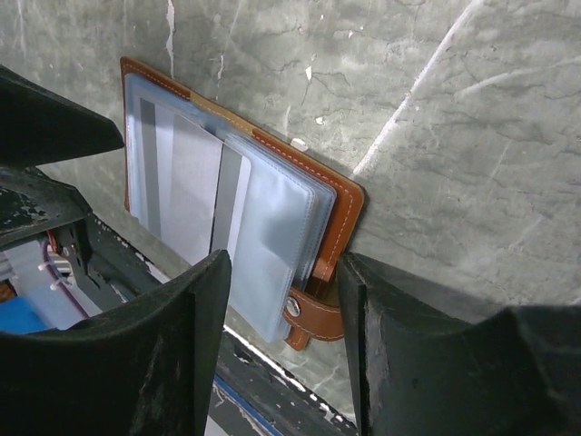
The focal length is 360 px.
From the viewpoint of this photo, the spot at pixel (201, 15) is 0.156 meters away.
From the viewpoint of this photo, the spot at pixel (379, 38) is 0.113 meters away.
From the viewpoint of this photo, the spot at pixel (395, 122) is 0.119 meters away.
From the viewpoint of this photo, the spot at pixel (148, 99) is 0.188 meters away.
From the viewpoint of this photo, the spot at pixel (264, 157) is 0.147 meters away.
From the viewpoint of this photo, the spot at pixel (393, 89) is 0.115 meters away.
